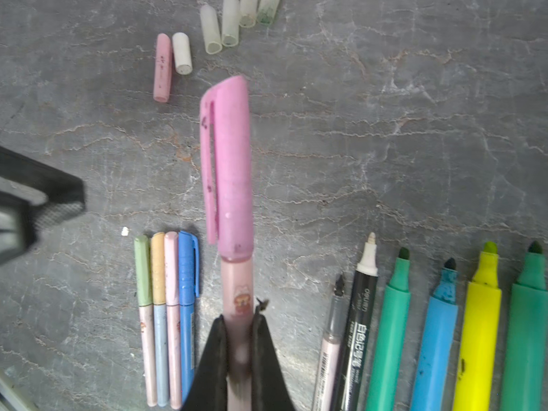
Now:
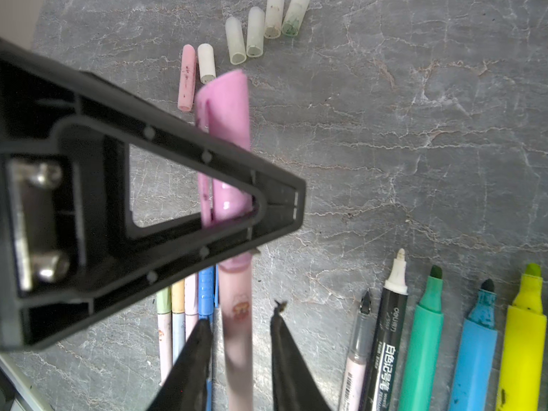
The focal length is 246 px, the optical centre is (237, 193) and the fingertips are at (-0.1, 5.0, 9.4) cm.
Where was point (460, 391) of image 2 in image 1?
[425, 363]
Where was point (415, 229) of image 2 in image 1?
[385, 213]
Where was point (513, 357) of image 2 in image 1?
[472, 328]
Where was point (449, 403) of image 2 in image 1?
[416, 375]
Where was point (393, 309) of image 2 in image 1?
[364, 290]
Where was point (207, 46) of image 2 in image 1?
[182, 35]
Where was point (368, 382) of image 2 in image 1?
[342, 360]
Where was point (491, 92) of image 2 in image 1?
[455, 79]
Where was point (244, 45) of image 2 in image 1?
[219, 34]
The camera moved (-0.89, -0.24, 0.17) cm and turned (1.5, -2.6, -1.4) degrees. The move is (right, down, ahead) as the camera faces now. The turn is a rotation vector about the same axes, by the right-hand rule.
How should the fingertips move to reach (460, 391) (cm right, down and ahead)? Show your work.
In image 1: (425, 363)
Lens distortion: small
Without the rotation = (425, 363) rotated by (-1.5, 2.6, 1.4) degrees = (443, 384)
Parallax in x = 443 − 460 = -17 px
Pixels from centre = 443 − 237 = 206 px
Depth = (focal length × move right − pixels from centre × move ahead) / parallax = (246 × (-0.89) − 206 × 0.17) / (-17) = (-218.94 − 35.02) / (-17) = -253.96 / (-17) = 14.9 cm
Right of the camera ≈ 13.5 cm
Down from the camera ≈ 11.3 cm
Offset = (right, down, depth) − fingertips = (13.5, 11.3, 14.9) − (-0.1, 5.0, 9.4) = (13.6, 6.3, 5.5) cm
Between the fingers? no
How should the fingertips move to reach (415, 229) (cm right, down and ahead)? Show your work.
In image 1: (385, 213)
Lens distortion: small
Without the rotation = (385, 213) rotated by (-1.5, 2.6, 1.4) degrees = (400, 224)
Parallax in x = 400 − 415 = -15 px
Pixels from centre = 400 − 237 = 163 px
Depth = (focal length × move right − pixels from centre × move ahead) / parallax = (246 × (-0.89) − 163 × 0.17) / (-15) = (-218.94 − 27.71) / (-15) = -246.65 / (-15) = 16.4 cm
Right of the camera = (x − centre x) × depth / focal length = (415 − 237) × 16.4 / 246 = 11.9 cm
Down from the camera = (y − centre y) × depth / focal length = (229 − 193) × 16.4 / 246 = 2.4 cm
Offset = (right, down, depth) − fingertips = (11.9, 2.4, 16.4) − (-0.1, 5.0, 9.4) = (12.0, -2.6, 7.0) cm
Between the fingers? no
